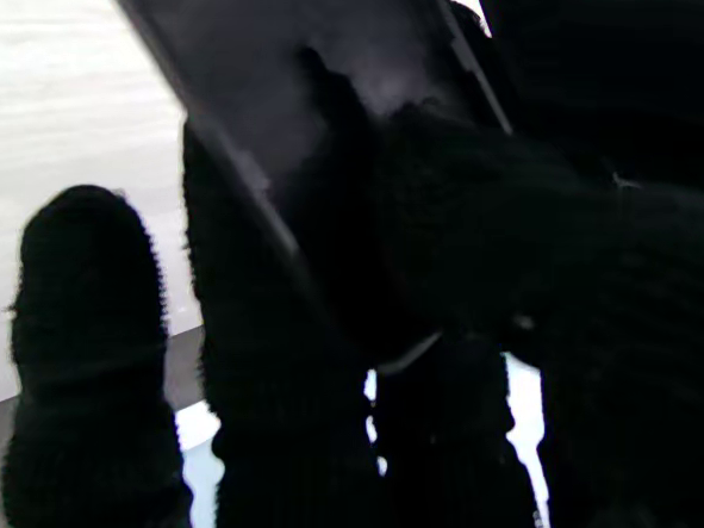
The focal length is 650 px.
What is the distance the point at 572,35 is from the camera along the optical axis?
0.393ft

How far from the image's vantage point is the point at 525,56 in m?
0.128

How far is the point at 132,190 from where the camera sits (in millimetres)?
232

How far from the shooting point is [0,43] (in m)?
0.139

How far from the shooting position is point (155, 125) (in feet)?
0.650

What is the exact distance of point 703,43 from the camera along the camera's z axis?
0.102 m

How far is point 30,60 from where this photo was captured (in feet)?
0.483

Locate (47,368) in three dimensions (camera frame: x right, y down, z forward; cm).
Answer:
(-3.7, 1.3, 9.0)

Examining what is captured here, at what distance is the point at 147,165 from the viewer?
0.720 feet

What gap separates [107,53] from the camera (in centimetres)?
15.5

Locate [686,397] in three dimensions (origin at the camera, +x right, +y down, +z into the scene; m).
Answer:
(0.027, 0.011, 0.050)
